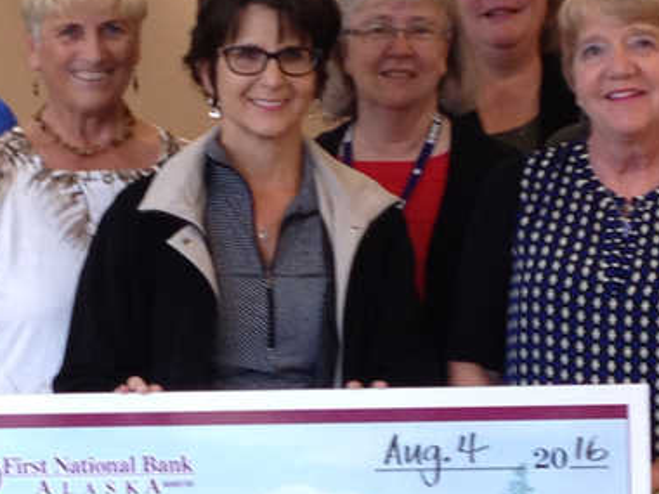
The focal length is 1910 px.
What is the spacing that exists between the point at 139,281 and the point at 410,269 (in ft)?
1.18

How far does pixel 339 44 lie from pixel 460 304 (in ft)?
1.86

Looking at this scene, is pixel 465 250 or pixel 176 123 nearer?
pixel 465 250

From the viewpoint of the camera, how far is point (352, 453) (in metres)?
2.16

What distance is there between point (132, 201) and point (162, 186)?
0.05 meters

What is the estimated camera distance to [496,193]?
2552 millimetres

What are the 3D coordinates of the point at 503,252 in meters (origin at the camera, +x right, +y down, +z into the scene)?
(0.23, 0.01, 2.53)

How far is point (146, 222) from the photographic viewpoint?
249cm

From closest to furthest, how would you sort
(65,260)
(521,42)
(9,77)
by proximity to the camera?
(65,260) → (521,42) → (9,77)

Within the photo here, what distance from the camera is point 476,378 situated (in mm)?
2526

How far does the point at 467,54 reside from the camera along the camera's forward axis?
10.0 feet

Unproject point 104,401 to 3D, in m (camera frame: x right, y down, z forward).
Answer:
(-0.26, 0.18, 2.17)

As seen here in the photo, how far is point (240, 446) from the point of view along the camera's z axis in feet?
7.14

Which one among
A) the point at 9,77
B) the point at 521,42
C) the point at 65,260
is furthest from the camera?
the point at 9,77

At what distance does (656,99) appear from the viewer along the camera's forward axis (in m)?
2.43

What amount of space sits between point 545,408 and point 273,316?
46cm

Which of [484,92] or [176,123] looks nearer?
[484,92]

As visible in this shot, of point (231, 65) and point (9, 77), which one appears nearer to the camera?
point (231, 65)

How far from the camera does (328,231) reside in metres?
2.50

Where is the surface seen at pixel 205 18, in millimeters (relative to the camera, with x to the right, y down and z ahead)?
(-166, -306, 2548)

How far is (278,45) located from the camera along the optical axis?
2.50 m

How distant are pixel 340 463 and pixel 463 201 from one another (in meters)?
0.76

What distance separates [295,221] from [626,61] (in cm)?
48
